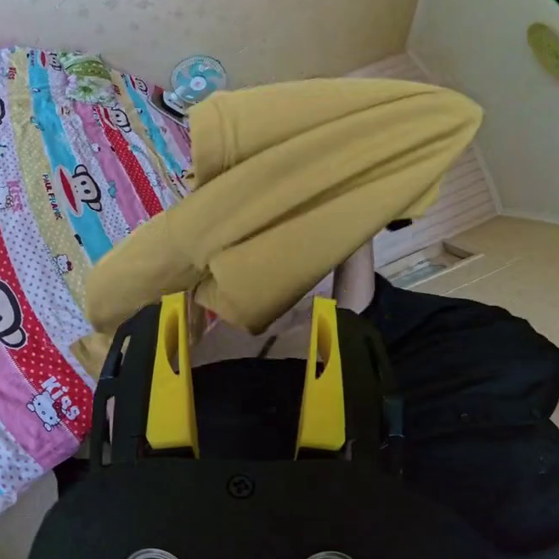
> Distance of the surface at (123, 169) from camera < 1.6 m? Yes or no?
yes
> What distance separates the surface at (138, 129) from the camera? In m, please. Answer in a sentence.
It's 1.028 m away.
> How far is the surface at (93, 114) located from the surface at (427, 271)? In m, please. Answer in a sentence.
I'd say 3.058 m.
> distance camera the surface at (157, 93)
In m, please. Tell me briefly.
1.329 m, roughly.
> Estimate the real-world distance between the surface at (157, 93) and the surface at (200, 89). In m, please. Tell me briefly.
0.366 m
